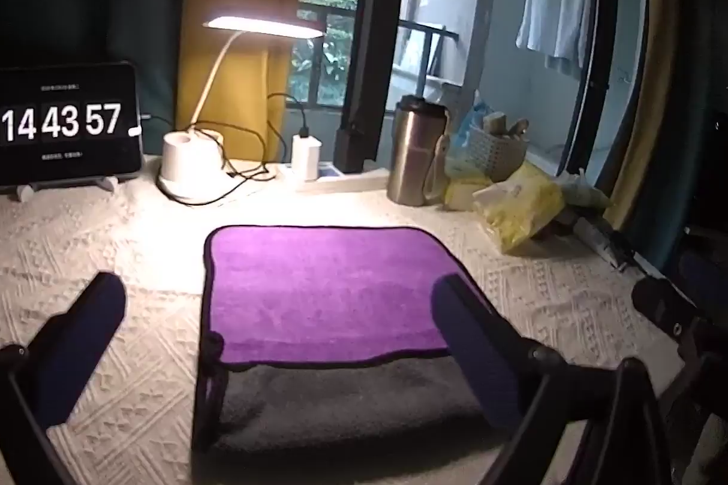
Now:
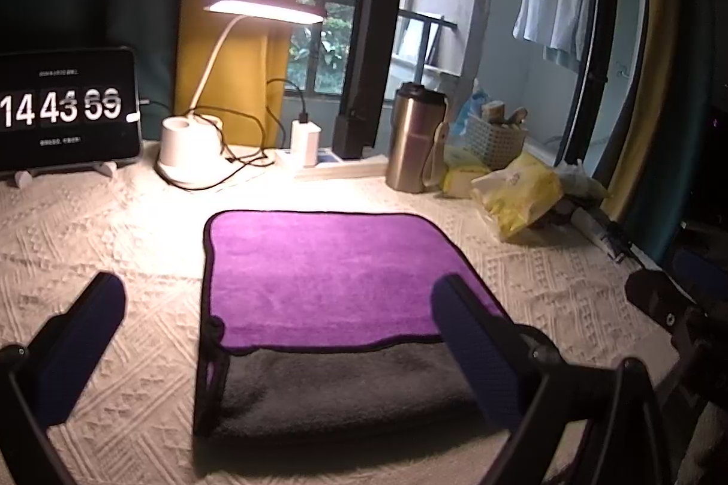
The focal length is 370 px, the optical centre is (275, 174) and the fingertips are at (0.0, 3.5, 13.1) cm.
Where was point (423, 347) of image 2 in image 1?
[423, 362]
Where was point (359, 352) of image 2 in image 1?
[358, 368]
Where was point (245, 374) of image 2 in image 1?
[243, 390]
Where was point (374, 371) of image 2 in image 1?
[372, 387]
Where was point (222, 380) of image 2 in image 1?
[220, 395]
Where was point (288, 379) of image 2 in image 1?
[285, 394]
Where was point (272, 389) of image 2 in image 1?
[270, 405]
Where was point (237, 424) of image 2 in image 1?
[235, 440]
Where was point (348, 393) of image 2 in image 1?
[346, 409]
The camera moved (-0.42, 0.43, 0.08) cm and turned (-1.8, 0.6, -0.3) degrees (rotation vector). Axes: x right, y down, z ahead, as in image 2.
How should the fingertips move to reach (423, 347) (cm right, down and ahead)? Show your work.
Match in image 1: (423, 362)
Lens distortion: too large to triangulate
Depth by eye ≈ 26.1 cm
Right of the camera ≈ 12.1 cm
Down from the camera ≈ 14.1 cm
Offset = (right, down, depth) − fingertips = (12.1, 14.1, 26.1) − (0.0, 3.5, 13.1) = (12.1, 10.6, 13.0) cm
Between the fingers? no
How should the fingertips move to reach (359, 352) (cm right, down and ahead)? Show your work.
Match in image 1: (358, 368)
Lens distortion: too large to triangulate
Depth by eye ≈ 26.2 cm
Right of the camera ≈ 6.6 cm
Down from the camera ≈ 14.1 cm
Offset = (right, down, depth) − fingertips = (6.6, 14.1, 26.2) − (0.0, 3.5, 13.1) = (6.6, 10.6, 13.1) cm
Between the fingers? no
